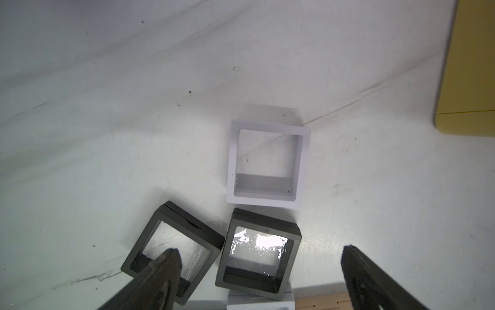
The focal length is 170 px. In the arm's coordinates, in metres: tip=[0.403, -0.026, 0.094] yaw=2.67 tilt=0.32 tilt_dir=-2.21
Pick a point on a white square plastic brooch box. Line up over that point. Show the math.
White square plastic brooch box: at (258, 190)
Spot straight below the gripper: (251, 203)
Error right in the image ≈ 0.008 m
Error up in the image ≈ 0.006 m
Image right, in the arm's axes = (cos(yaw), sin(yaw)) = (cos(2.67), sin(2.67)) = (-0.891, 0.454)
Image up, in the arm's axes = (-sin(yaw), cos(yaw)) = (-0.454, -0.891)
Move = error right × image right + error up × image up = 0.008 × (-0.891, 0.454) + 0.006 × (-0.454, -0.891) = (-0.010, -0.002) m
New position = tip + move = (0.403, -0.026) + (-0.010, -0.002) = (0.393, -0.028) m
Distance to move = √((-0.010)² + (-0.002)²) = 0.010 m
Lined up already (within 0.02 m)? 0.010 < 0.02, so yes
